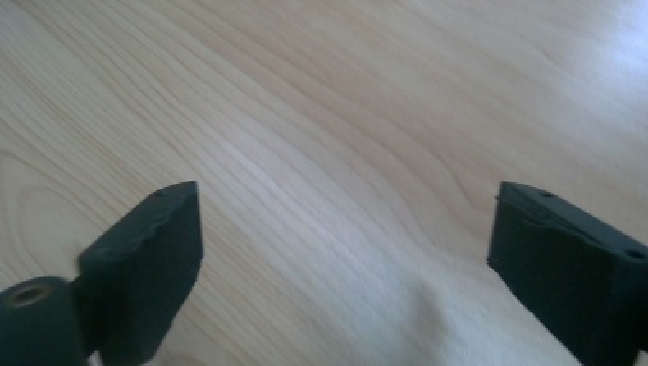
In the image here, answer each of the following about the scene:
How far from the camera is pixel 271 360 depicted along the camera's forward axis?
0.390 feet

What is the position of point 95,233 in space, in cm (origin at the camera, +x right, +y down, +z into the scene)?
(-9.1, 2.0, 14.0)

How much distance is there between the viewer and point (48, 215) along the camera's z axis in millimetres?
143

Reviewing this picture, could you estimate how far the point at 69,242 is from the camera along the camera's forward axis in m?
0.138

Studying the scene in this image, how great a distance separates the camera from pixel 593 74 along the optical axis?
0.188m

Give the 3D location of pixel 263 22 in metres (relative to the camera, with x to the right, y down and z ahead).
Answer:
(-0.035, -0.094, 0.206)

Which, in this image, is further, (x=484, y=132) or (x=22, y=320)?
(x=484, y=132)

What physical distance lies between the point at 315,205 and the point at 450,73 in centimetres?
10.4

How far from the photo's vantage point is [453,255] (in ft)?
0.455

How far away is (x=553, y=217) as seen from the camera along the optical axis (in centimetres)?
7.6

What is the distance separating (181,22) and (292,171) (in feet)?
0.406

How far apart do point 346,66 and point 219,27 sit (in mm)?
80

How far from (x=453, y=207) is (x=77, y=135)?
0.568 ft

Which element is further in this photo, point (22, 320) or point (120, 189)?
point (120, 189)

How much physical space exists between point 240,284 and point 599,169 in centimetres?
16.1

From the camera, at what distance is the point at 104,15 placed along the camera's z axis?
0.682 ft

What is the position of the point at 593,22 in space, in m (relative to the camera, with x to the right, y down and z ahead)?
(0.157, -0.094, 0.210)

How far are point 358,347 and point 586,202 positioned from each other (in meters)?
0.113

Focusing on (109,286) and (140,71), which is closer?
(109,286)

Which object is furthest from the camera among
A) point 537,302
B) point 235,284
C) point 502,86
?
point 502,86

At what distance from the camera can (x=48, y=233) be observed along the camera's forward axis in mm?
139

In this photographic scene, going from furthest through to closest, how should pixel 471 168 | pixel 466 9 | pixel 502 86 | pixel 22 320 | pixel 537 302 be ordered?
pixel 466 9, pixel 502 86, pixel 471 168, pixel 537 302, pixel 22 320

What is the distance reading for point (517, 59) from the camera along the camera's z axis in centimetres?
19.3
